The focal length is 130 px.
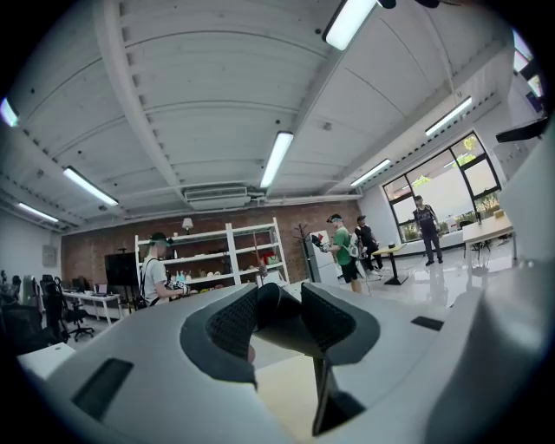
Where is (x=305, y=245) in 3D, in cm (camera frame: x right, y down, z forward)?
(54.9, 49.8, 261.8)

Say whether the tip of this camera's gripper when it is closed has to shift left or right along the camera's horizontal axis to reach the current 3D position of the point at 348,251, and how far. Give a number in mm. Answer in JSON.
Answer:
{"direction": "right", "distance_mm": 1141}

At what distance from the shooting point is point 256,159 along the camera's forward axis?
214.5 cm

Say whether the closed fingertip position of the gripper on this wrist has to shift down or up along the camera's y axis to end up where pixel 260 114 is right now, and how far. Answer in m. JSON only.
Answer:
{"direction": "up", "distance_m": 1.373}

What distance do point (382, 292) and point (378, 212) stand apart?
10.492 ft

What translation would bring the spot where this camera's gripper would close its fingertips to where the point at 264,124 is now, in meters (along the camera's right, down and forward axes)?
(-0.204, -1.342, 1.378)

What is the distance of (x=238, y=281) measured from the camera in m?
2.23

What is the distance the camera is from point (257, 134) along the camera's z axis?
1.64m

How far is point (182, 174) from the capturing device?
1.98 metres

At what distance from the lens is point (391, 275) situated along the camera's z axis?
2398 millimetres

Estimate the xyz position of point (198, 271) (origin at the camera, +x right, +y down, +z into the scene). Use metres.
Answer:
(-1.768, 1.103, 2.493)

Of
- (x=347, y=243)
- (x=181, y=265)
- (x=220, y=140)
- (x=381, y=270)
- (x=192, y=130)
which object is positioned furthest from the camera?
(x=381, y=270)

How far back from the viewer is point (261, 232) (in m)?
3.28

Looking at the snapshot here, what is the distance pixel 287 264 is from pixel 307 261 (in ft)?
2.73

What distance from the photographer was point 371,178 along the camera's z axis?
154.29 inches

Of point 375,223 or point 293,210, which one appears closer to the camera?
point 293,210

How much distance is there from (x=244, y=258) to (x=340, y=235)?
2122mm

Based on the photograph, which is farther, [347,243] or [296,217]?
[296,217]

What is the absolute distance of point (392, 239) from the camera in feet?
12.27

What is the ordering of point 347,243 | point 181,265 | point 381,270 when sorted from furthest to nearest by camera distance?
point 381,270
point 181,265
point 347,243

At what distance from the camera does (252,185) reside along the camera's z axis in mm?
2777

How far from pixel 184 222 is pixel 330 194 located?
14.100 feet

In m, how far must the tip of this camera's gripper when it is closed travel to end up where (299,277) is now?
3.54

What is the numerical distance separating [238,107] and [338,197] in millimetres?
3676

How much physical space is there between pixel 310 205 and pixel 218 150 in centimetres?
301.1

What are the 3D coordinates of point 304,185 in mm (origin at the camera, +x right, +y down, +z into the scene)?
(731, -1032, 3566)
